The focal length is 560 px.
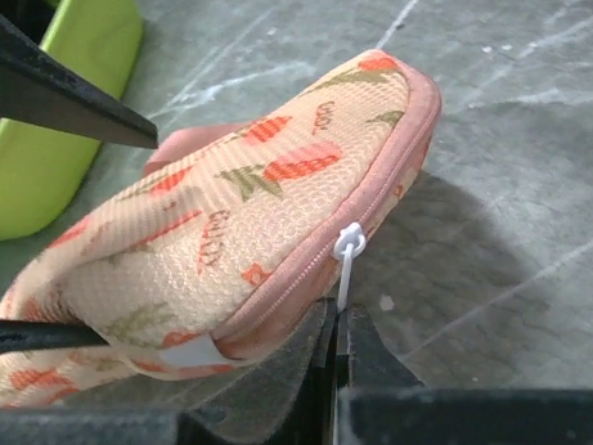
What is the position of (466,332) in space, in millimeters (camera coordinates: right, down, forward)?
(71, 46, 226)

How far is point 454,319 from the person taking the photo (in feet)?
0.760

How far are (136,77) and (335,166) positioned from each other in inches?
14.80

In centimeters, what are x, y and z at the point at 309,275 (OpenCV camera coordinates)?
(0.4, 1.4, 14.1)

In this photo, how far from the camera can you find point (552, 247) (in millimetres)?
221

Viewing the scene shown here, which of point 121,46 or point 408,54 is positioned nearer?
point 408,54

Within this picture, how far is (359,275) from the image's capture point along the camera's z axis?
0.885ft

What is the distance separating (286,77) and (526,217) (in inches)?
7.88

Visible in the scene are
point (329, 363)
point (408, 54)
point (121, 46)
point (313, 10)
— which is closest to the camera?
point (329, 363)

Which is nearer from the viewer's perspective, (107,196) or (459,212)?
(459,212)

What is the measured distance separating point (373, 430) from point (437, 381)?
0.207 metres

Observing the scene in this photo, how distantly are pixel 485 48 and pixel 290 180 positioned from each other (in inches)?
7.07

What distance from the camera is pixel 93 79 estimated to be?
1.475 ft

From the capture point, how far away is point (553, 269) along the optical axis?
21.6 centimetres

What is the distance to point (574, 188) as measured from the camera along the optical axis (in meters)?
0.226

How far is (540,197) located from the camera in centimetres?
23.3

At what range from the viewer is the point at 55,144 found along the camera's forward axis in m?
0.424

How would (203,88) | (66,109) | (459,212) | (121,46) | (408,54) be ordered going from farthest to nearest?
1. (121,46)
2. (203,88)
3. (408,54)
4. (459,212)
5. (66,109)

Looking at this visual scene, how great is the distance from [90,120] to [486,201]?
166 mm

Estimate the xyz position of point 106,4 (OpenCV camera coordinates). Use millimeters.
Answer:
(-147, -170, 463)

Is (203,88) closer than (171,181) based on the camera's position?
No

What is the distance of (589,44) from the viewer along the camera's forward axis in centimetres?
25.3

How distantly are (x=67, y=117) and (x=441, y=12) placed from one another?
22.7cm
